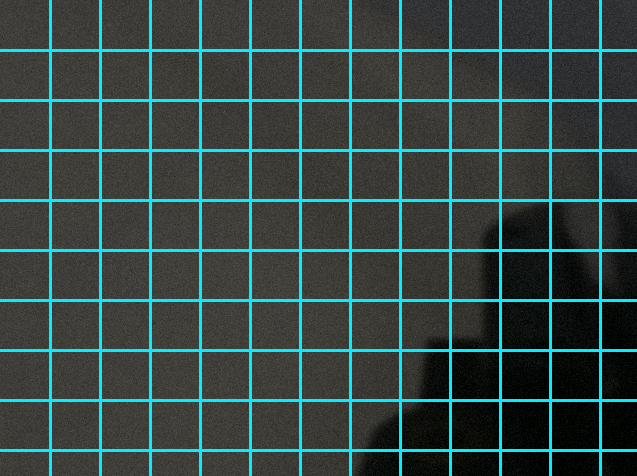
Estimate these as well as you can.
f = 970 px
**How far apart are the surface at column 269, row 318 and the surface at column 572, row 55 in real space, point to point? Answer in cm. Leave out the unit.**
6.8

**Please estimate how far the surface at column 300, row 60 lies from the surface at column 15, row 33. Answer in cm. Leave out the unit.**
5.4

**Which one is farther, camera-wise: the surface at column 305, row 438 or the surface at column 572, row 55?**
surface at column 572, row 55

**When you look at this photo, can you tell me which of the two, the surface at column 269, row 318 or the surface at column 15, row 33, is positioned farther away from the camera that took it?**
surface at column 15, row 33

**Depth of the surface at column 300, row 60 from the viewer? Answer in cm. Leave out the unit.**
16.0

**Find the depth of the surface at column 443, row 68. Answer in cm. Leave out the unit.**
15.0

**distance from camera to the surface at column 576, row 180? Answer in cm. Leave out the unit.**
11.5

